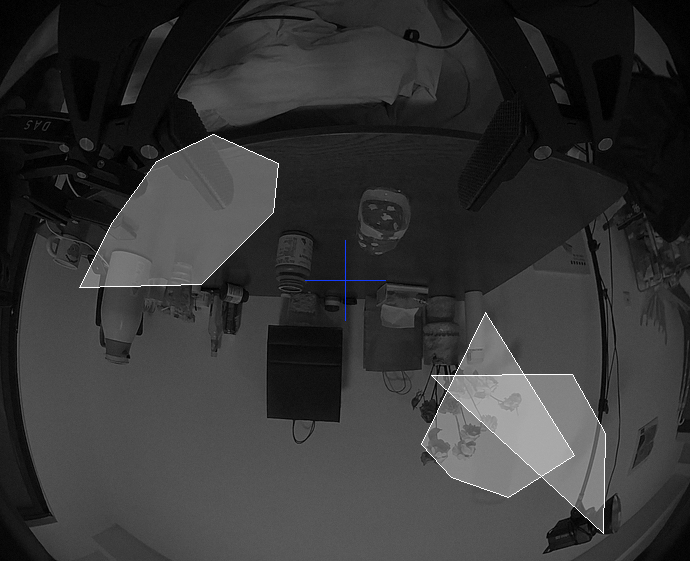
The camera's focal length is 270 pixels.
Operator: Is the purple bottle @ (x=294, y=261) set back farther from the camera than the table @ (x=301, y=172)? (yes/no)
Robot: Yes
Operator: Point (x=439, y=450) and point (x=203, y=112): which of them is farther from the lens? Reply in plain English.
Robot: Point (x=439, y=450) is deeper.
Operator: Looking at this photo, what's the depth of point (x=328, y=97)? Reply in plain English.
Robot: I'd estimate 9.3 inches.
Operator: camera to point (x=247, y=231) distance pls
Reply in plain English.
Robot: The camera is 18.2 inches from point (x=247, y=231).
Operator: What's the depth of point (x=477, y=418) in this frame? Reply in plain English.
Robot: 33.4 inches from the camera.
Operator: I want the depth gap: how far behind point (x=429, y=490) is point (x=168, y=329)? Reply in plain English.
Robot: Point (x=168, y=329) sits 9.7 inches further back.
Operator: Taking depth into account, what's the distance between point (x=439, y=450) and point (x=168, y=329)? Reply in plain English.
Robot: Just about 47.7 inches.
